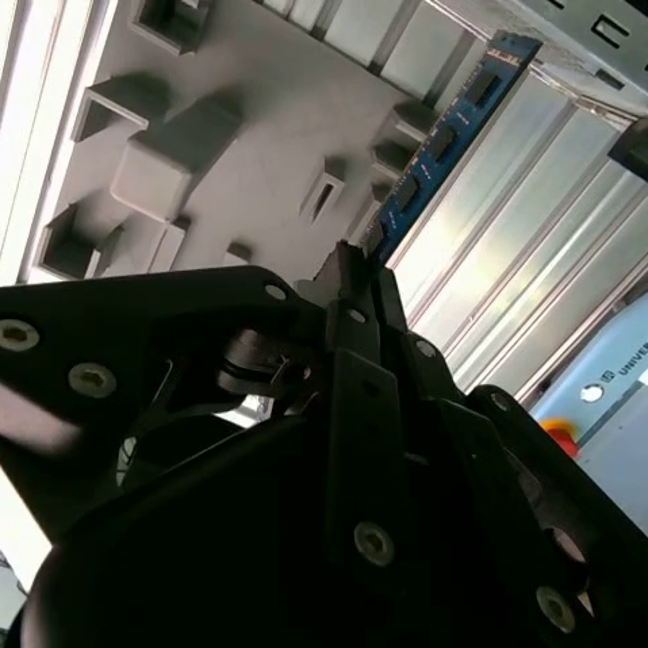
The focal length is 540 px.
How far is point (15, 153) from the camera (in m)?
0.355
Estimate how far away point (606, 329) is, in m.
0.376
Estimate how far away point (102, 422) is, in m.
0.071
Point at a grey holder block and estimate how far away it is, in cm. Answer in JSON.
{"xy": [134, 98], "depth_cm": 31.3}
